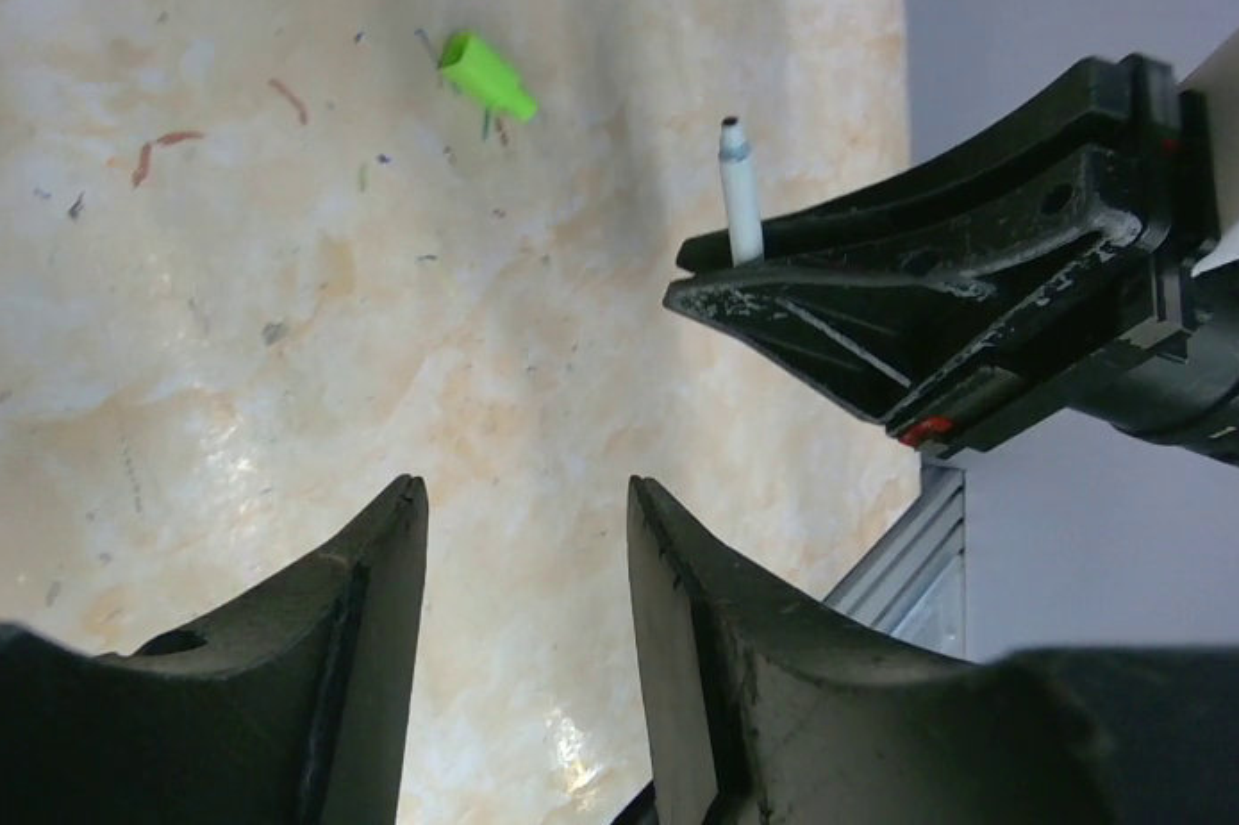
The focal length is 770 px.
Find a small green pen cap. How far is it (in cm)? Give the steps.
Position in the image: (473, 66)
Edges: (448, 43), (529, 119)
Size in the image = sqrt((529 - 448)**2 + (119 - 43)**2) = 111 px
True size ~ 3.6 cm
Distance = focal length * true size / size in the image = 770 * 3.6 / 111 = 25.0 cm
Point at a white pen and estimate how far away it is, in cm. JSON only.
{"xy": [738, 168], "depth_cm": 20.7}
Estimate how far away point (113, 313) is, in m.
0.191
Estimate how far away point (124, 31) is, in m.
0.186
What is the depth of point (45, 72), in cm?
17.6
